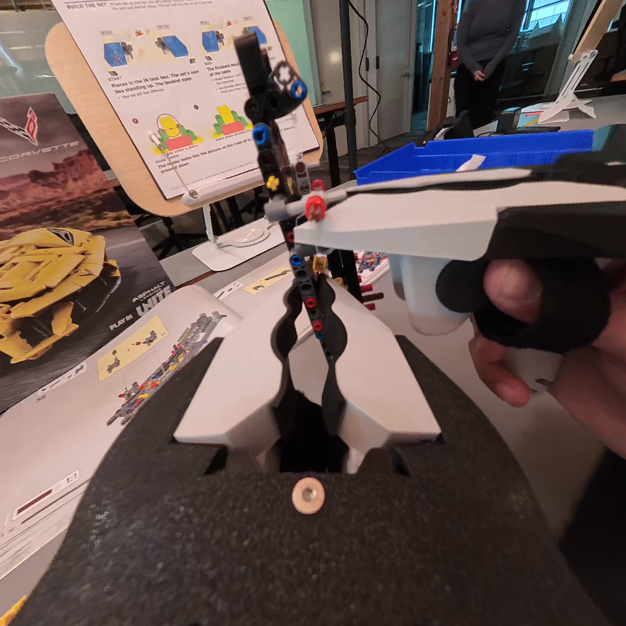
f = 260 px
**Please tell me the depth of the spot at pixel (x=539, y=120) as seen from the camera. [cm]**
94.4 centimeters

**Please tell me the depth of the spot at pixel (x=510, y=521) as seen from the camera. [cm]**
5.0 centimeters

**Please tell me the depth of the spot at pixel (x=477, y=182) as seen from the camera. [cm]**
10.4 centimeters

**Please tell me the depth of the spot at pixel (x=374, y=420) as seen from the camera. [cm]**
6.7 centimeters

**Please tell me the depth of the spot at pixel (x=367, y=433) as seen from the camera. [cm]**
6.7 centimeters

